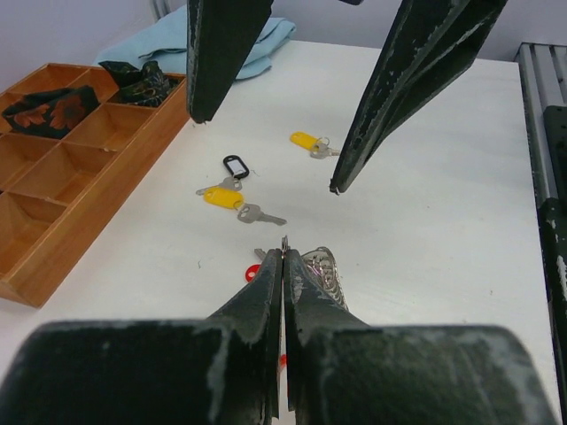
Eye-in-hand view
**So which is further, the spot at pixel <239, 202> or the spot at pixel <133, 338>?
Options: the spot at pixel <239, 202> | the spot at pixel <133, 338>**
the spot at pixel <239, 202>

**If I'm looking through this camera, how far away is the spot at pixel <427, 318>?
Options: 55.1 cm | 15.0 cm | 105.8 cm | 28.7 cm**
28.7 cm

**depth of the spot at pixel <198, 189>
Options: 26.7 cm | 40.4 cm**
40.4 cm

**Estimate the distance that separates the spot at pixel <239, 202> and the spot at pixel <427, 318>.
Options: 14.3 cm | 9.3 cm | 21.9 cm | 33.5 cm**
21.9 cm

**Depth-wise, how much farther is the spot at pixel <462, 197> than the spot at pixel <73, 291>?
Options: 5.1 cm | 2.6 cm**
5.1 cm

